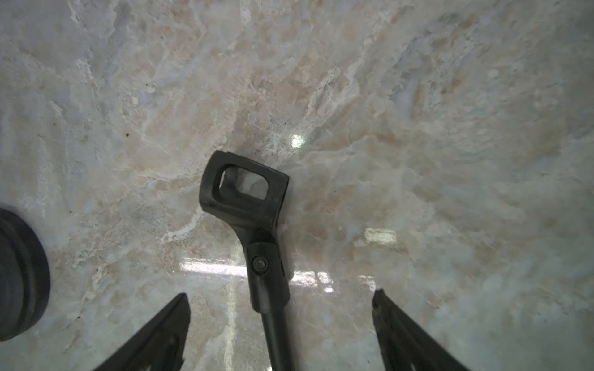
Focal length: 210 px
1. quick check: pixel [37, 125] or pixel [396, 159] closer to cam? Answer in JSON.
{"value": "pixel [396, 159]"}
2. Let me know the depth of the rod at [269, 266]. I need it in inches. Answer in JSON.
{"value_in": 5.0}
3. How far is pixel [479, 352] from the rod at [269, 266] (inches)? Answer in JSON.
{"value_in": 5.8}
